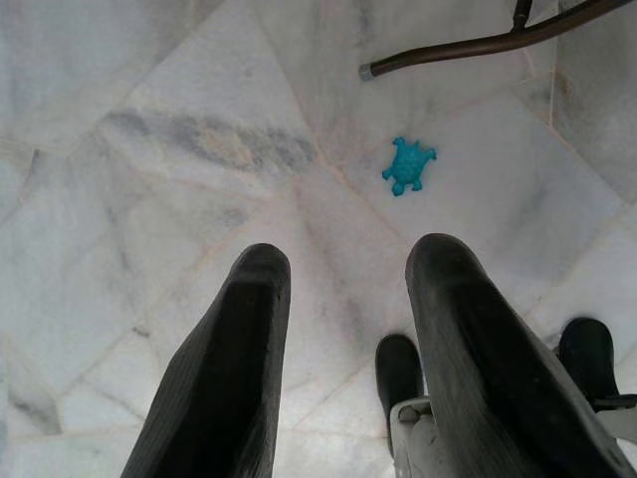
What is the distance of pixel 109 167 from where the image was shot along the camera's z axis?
28.86 inches

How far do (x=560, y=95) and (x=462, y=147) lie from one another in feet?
0.58

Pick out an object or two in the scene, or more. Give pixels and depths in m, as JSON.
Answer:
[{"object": "tiled floor", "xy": [149, 149], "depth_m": 0.720}, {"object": "blue toy", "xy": [407, 165], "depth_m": 0.652}]

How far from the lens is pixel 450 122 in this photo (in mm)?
651

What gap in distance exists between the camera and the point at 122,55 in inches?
29.82

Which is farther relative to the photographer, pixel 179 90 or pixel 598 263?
pixel 179 90

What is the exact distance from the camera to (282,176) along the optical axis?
2.229ft

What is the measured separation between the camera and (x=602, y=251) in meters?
0.62

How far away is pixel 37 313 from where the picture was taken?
0.72m

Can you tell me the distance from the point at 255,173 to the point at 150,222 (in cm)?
20.4

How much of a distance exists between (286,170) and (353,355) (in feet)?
1.05

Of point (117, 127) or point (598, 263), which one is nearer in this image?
point (598, 263)

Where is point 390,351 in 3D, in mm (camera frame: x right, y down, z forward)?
(108, 173, 628)

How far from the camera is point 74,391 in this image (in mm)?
700

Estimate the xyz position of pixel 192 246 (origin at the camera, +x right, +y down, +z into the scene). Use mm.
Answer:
(-219, 12, 692)

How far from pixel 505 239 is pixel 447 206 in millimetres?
103

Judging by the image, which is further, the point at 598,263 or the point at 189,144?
the point at 189,144

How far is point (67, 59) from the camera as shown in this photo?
786mm
